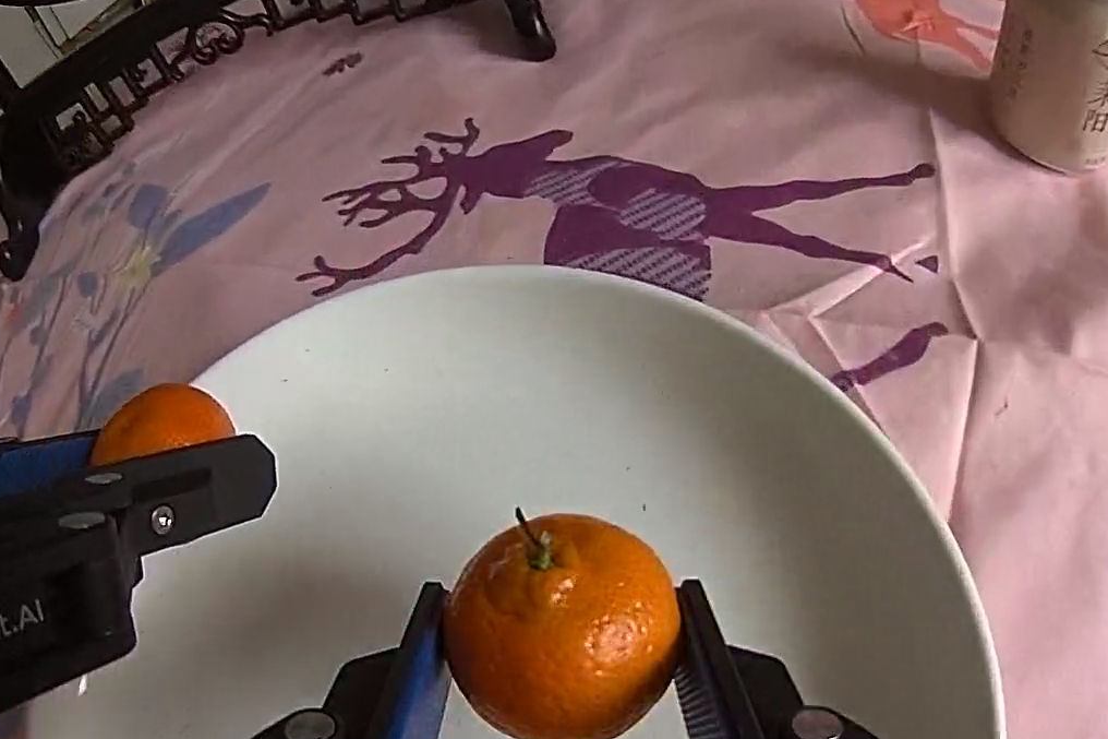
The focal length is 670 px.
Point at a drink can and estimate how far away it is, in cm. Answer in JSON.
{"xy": [1075, 31], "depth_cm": 16.0}
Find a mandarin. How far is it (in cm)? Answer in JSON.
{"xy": [561, 622], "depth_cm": 10.2}
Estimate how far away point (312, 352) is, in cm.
18.8
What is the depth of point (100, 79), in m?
0.309
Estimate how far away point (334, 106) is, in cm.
31.4
